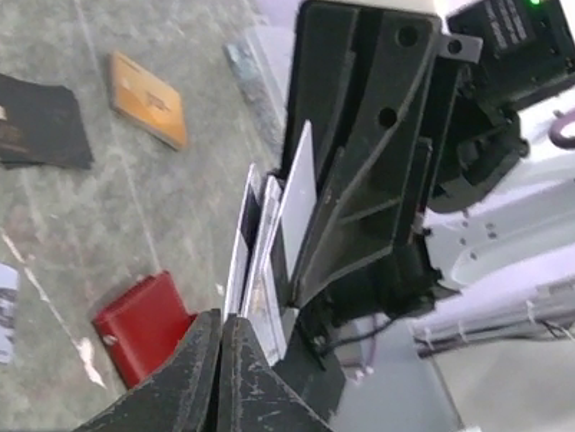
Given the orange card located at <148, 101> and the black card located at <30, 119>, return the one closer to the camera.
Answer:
the black card
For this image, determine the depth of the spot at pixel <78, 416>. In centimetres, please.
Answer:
Close to 34.6cm.
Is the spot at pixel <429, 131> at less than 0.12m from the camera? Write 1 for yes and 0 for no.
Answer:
0
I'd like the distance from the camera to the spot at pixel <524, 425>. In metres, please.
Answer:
Close to 1.296m.
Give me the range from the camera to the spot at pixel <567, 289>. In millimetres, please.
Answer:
961mm, roughly.
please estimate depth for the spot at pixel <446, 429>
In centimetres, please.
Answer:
It's about 103.1cm away.
